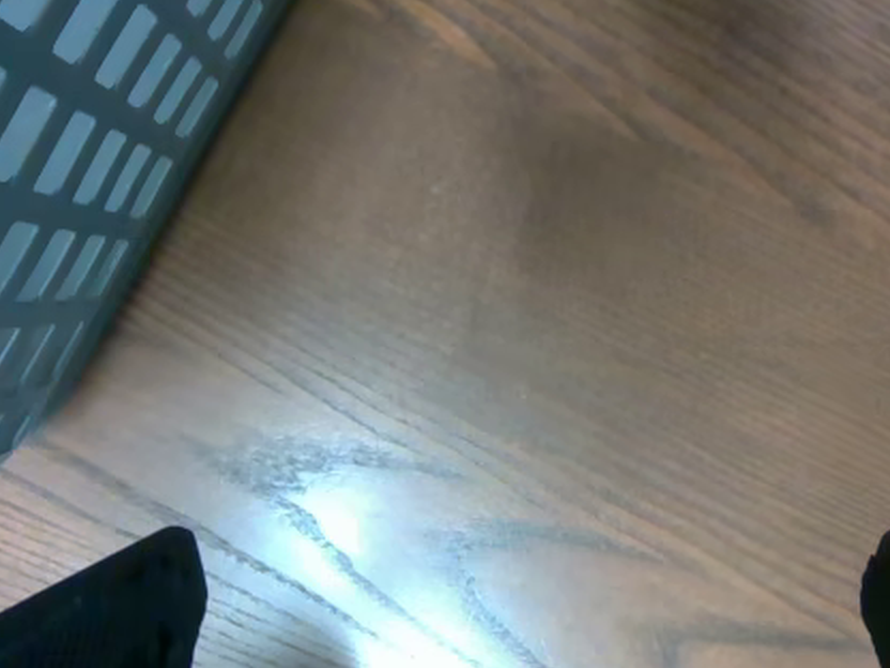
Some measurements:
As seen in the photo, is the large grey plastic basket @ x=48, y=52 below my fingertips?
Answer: No.
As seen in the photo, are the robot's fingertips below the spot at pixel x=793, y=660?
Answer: No.
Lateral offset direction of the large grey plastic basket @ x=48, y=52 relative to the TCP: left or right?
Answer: Going by the photo, left.
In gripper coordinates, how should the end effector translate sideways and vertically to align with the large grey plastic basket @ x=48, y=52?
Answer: Shift 12.3 cm left and 5.7 cm up.
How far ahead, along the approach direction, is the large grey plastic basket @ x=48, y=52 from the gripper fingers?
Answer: 11.8 cm in the pointing direction.
